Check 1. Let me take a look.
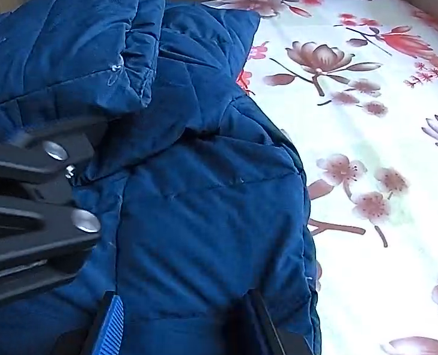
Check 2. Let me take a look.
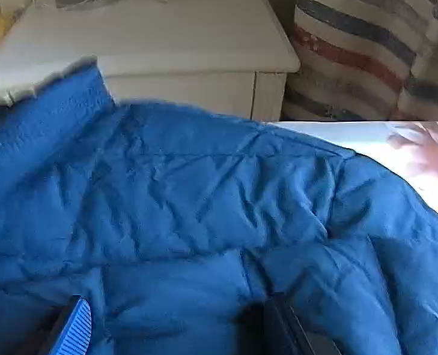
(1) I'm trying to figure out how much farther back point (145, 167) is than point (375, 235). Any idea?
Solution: 2.5 cm
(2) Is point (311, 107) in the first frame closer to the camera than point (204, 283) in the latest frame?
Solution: No
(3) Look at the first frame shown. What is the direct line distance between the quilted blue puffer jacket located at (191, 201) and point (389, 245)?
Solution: 8.9 cm
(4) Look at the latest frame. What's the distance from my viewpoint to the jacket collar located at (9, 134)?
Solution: 15.8 cm
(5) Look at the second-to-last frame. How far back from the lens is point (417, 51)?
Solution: 28.0 cm
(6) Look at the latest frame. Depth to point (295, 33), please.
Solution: 63.0 cm
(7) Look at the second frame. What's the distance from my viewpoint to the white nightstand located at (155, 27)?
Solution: 59.4 cm
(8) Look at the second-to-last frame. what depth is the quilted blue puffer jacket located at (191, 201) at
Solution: 13.9 cm
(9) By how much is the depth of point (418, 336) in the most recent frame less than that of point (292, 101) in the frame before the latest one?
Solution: 12.8 cm
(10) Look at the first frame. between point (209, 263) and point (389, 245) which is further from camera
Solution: Point (389, 245)
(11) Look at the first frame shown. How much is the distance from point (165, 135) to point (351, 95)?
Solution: 14.1 cm
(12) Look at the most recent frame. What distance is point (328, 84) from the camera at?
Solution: 62.7 cm
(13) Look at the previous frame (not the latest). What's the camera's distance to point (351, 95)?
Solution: 23.3 cm
